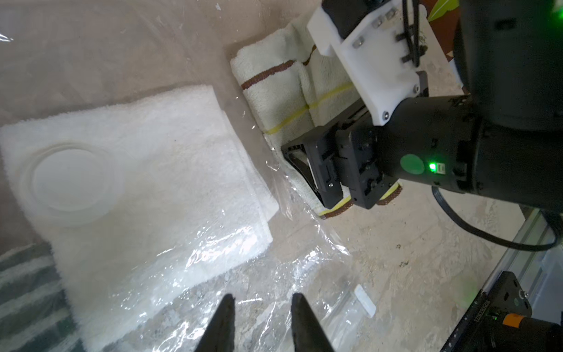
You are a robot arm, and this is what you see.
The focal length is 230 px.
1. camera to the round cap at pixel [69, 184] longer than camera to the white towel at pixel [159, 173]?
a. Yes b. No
b. No
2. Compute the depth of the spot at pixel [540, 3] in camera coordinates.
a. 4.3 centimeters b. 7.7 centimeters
b. 7.7 centimeters
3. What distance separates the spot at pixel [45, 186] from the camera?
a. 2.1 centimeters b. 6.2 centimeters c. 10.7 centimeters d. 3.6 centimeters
c. 10.7 centimeters
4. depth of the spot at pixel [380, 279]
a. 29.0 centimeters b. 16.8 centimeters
a. 29.0 centimeters
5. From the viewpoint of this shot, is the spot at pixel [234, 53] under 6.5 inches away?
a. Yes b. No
b. No
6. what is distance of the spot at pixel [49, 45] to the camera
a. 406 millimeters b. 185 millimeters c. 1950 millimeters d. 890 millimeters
b. 185 millimeters
